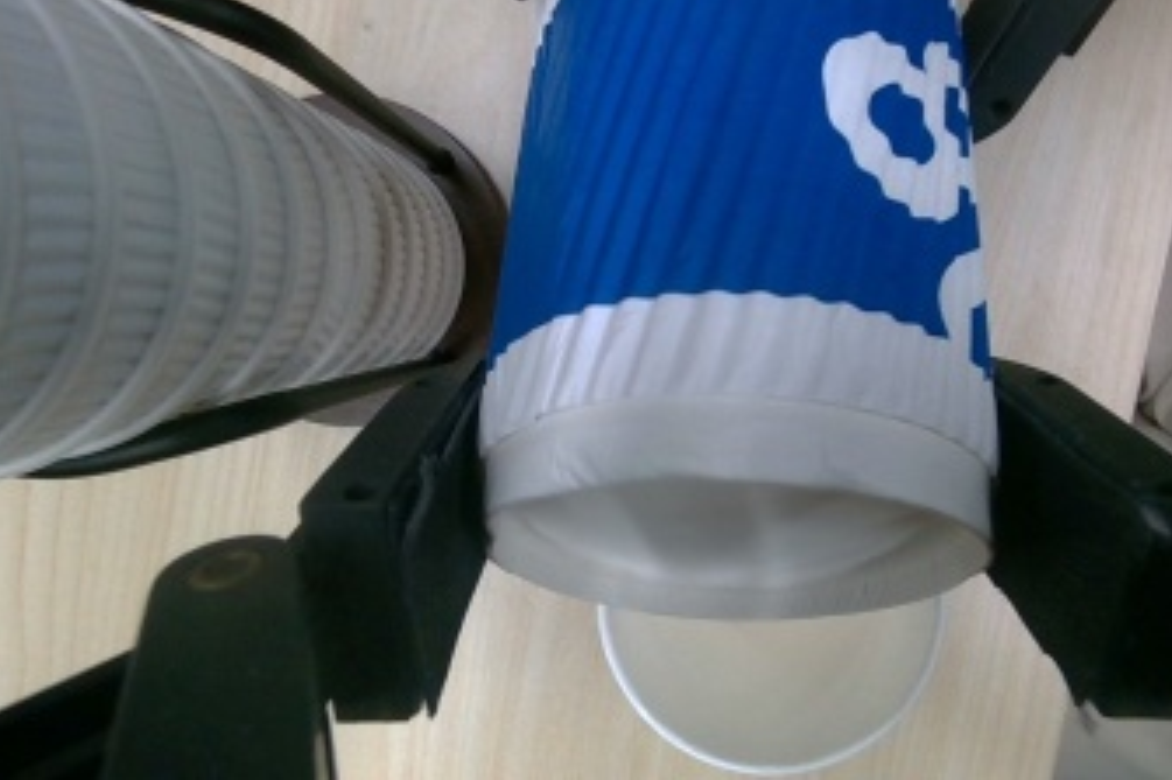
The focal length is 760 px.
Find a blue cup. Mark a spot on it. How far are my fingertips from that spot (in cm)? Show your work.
Where the fingertips would meet: pixel (720, 410), depth ≈ 11.4 cm
Blue cup: pixel (739, 428), depth ≈ 6.7 cm
Forward = object depth - fingertip depth = 6.7 - 11.4 = -4.7 cm
Right of the fingertips ≈ -0.2 cm
Down from the fingertips ≈ -0.1 cm
Straight-line distance = √(forward² + right² + down²) = √((-4.7)² + (-0.2)² + (-0.1)²) = 4.7 cm
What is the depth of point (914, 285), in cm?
7.4
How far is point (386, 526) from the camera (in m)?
0.067
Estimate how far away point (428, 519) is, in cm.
7.3
